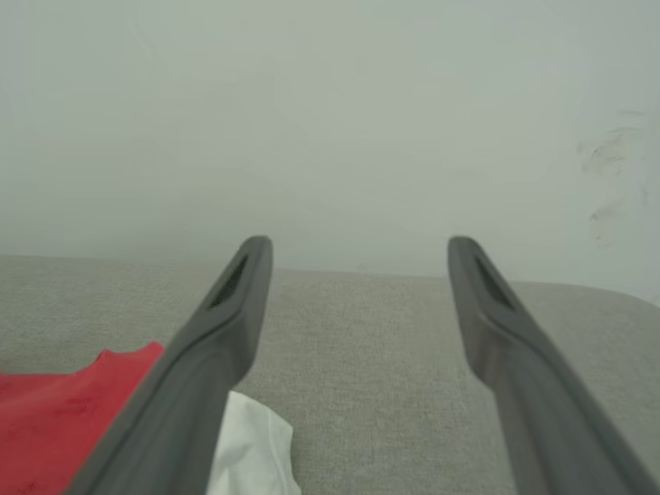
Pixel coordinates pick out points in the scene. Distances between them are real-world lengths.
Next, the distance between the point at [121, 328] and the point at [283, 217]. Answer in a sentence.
That's roughly 32.4 centimetres.
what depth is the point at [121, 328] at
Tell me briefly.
Maybe 36.7 centimetres.
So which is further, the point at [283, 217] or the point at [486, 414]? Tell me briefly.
Farther: the point at [283, 217]
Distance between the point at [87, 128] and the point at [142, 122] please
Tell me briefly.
~8.2 centimetres
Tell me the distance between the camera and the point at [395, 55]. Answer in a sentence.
It's roughly 55.5 centimetres from the lens.
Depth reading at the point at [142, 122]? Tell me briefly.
Around 61.6 centimetres.
